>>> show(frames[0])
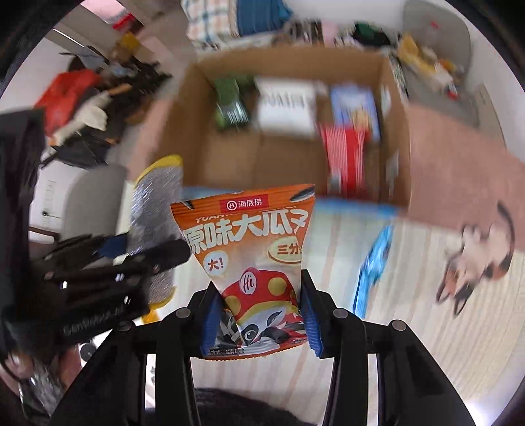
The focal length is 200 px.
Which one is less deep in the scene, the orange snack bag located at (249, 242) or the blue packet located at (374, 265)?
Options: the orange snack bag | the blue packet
the orange snack bag
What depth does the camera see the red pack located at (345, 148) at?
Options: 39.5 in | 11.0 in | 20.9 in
11.0 in
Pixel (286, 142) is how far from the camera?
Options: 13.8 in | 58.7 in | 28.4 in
13.8 in
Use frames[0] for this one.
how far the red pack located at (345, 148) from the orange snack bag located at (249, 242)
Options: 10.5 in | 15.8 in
10.5 in
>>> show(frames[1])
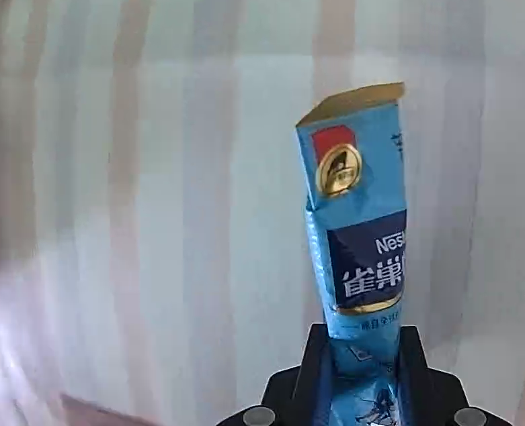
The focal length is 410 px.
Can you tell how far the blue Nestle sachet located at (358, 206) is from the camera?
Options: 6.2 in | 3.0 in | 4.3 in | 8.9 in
3.0 in
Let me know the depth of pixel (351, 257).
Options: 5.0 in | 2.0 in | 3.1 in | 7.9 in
3.1 in
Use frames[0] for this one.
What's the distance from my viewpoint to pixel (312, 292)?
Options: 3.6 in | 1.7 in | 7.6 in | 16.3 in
3.6 in
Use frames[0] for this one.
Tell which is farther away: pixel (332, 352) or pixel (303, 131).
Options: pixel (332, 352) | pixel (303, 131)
pixel (303, 131)
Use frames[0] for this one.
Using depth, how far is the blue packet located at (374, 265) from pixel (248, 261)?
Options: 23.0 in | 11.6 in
11.6 in
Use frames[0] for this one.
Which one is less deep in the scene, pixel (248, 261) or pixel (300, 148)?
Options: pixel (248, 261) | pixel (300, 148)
pixel (248, 261)
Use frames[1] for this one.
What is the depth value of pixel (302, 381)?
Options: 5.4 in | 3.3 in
3.3 in
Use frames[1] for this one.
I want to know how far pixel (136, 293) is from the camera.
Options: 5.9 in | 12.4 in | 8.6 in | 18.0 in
5.9 in
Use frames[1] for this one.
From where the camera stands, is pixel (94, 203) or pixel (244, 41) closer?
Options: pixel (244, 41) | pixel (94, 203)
pixel (244, 41)
